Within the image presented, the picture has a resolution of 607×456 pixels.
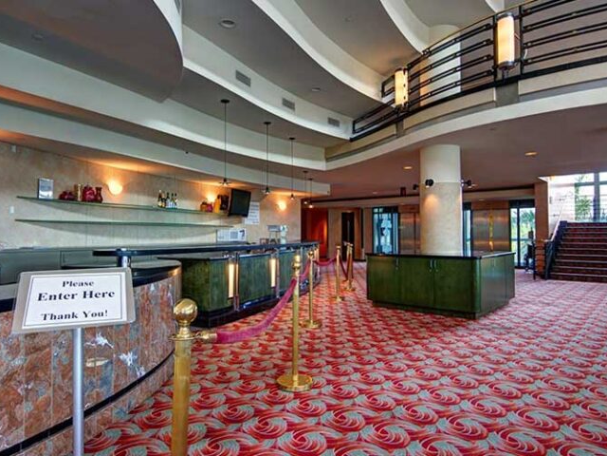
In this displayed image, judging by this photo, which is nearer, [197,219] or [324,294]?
[324,294]

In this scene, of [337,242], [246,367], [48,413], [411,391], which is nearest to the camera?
[48,413]

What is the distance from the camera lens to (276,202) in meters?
13.1

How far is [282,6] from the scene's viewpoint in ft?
22.7

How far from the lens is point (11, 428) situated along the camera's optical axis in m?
2.13

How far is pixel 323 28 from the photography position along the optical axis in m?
7.82

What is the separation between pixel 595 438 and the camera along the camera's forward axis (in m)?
2.51

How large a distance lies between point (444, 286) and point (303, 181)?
22.7 ft

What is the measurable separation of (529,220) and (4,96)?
16250 mm

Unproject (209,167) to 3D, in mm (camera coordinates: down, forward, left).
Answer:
(-1435, 9163, 2241)

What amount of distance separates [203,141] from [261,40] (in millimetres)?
2346

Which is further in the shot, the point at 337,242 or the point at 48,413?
the point at 337,242

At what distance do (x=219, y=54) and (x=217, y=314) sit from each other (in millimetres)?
4461

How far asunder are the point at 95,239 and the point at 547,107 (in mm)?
7990

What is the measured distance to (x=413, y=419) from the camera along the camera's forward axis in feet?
9.19

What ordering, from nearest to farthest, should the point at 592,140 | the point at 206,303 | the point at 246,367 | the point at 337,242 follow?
the point at 246,367
the point at 206,303
the point at 592,140
the point at 337,242

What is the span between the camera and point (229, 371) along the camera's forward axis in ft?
12.4

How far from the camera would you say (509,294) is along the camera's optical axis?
7.34 m

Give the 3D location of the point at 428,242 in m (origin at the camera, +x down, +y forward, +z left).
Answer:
(0.27, 7.11, -2.34)

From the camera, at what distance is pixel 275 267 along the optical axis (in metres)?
7.27

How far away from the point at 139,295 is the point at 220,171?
6675 mm

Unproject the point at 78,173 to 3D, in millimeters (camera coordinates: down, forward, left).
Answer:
(-1012, 7195, 4173)

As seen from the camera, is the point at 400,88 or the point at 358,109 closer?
the point at 400,88
